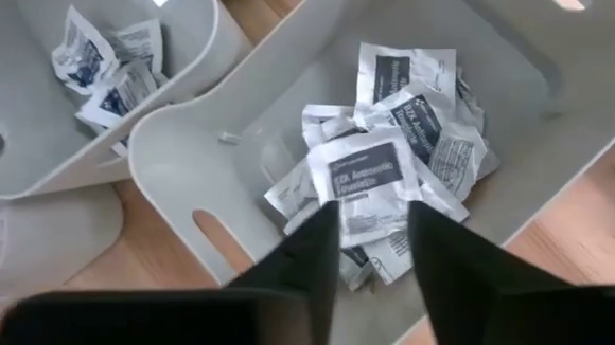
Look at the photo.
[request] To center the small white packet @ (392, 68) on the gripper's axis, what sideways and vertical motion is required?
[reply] Right by 16 mm, up by 33 mm
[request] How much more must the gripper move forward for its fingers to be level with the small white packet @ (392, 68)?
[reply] 102 mm
